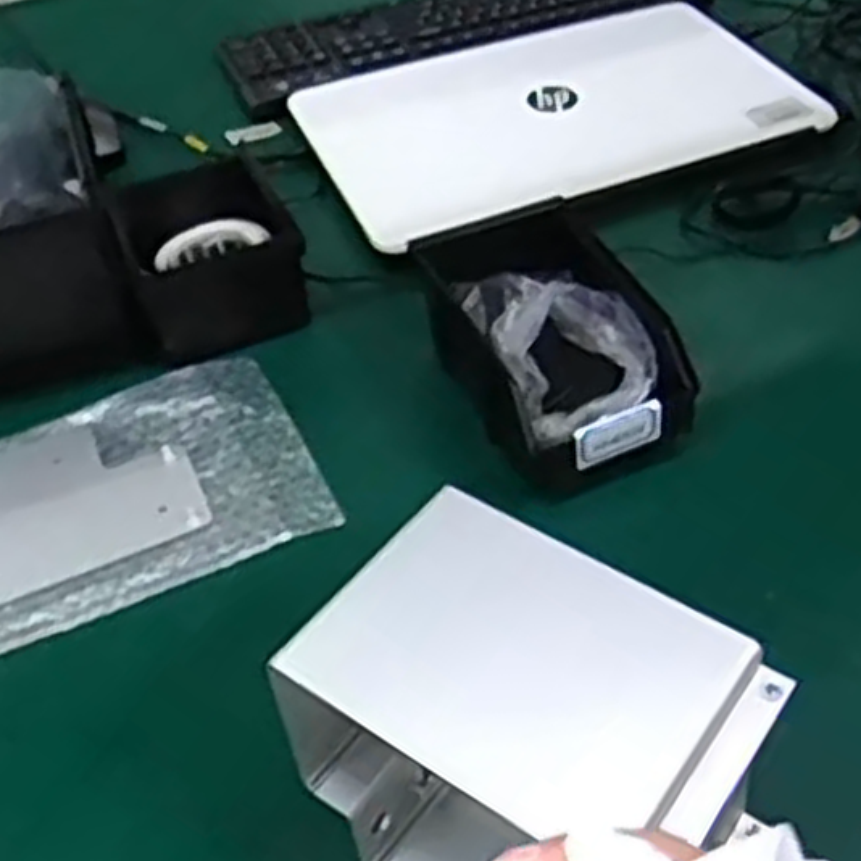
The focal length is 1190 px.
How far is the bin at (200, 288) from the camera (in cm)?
77.9
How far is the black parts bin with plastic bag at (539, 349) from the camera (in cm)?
71.0
